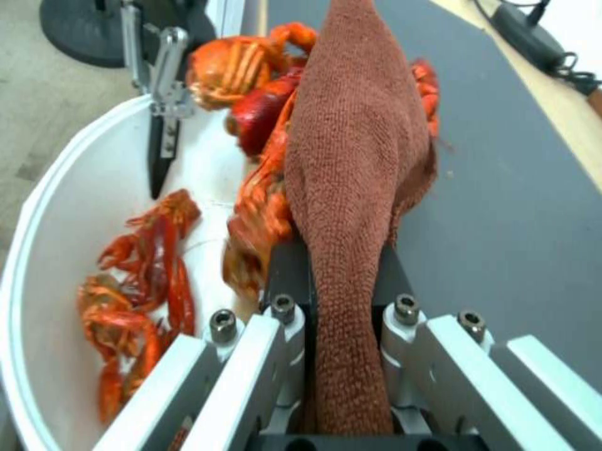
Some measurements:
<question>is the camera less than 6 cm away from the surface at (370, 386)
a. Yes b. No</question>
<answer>b</answer>
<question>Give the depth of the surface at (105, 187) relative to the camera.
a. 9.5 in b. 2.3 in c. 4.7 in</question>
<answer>a</answer>
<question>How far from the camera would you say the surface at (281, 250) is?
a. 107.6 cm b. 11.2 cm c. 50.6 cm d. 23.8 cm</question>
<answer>b</answer>
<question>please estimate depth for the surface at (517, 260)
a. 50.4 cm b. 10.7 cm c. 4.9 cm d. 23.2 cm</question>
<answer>d</answer>
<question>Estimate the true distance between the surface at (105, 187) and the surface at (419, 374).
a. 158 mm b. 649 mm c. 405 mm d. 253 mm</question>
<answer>d</answer>
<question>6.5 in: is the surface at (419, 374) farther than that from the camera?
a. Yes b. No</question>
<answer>b</answer>
